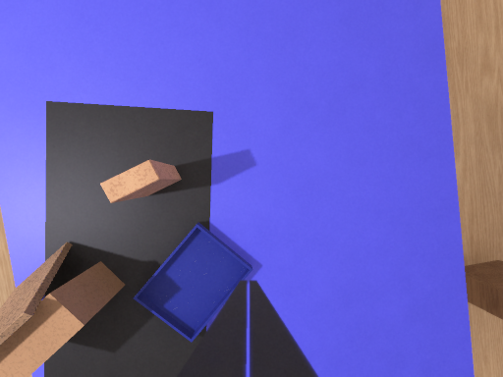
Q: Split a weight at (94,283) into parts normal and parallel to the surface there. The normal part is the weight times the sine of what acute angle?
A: 0 degrees
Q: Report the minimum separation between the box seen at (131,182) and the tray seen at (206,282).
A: 5.9 cm
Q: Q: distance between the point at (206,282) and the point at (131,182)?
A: 17.1 cm
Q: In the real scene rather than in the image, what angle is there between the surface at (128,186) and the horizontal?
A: 0 degrees
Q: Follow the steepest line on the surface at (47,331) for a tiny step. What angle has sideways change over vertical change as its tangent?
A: 90 degrees
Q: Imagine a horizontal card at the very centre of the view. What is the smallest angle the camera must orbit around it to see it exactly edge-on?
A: 84 degrees
